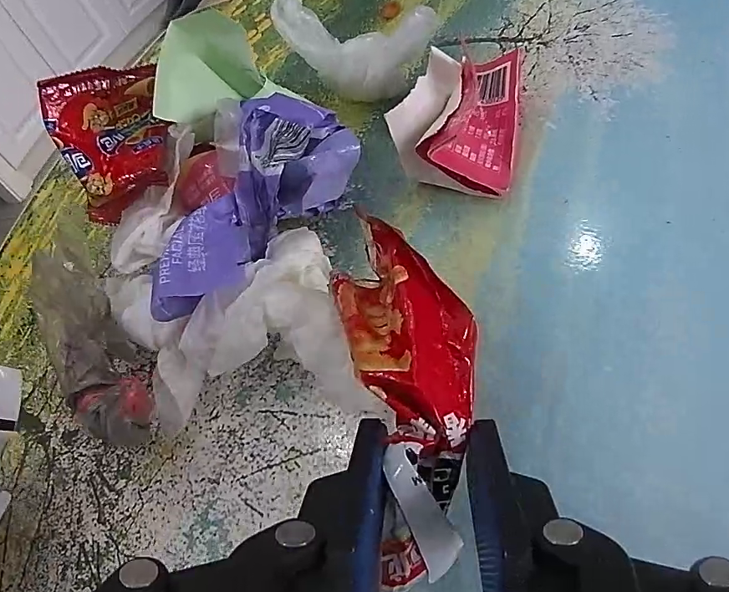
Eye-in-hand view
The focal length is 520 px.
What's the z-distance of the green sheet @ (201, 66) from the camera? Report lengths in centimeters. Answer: About 19.1 cm
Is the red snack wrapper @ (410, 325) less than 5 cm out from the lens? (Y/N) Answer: N
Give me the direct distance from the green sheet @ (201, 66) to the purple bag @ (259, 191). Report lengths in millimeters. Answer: About 65 mm
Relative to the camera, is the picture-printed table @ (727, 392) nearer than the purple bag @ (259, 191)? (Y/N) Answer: Y
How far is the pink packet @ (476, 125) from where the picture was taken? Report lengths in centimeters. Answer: About 18.2 cm
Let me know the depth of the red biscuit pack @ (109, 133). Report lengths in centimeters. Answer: About 21.9 cm
